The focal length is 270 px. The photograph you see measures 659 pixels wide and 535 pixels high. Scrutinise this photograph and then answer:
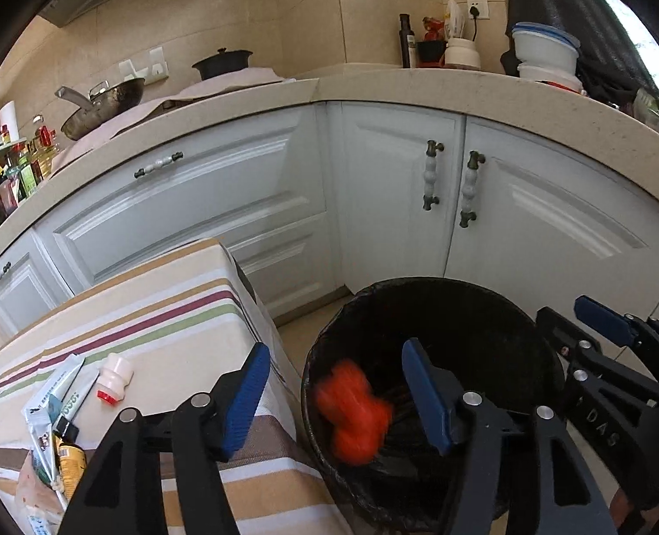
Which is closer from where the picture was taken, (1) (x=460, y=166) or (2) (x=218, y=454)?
(2) (x=218, y=454)

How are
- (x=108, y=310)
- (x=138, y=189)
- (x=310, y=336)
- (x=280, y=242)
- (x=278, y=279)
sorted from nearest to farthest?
(x=108, y=310)
(x=138, y=189)
(x=280, y=242)
(x=278, y=279)
(x=310, y=336)

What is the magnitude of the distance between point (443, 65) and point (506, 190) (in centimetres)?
60.8

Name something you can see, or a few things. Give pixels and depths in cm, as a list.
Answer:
- small bottle [114,375]: 13.8 cm
- worktop [158,319]: 20.8 cm

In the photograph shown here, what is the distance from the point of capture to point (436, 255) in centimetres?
47.1

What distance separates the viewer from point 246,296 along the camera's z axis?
293 mm

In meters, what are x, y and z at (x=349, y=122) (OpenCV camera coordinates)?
(0.043, -0.331, 0.541)

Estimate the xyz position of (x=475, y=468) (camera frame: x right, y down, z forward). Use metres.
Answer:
(0.035, 0.048, 0.043)

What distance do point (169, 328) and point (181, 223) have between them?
0.457 metres

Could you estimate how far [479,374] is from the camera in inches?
11.88

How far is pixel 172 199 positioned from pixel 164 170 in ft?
0.238

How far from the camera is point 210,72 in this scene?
59.3cm

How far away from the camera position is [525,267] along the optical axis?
299mm

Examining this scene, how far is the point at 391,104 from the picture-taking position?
1.321ft

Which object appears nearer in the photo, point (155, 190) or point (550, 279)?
point (550, 279)

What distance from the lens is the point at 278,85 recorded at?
489 mm

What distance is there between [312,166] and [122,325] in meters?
0.582

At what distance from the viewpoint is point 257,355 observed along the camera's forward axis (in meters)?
0.109
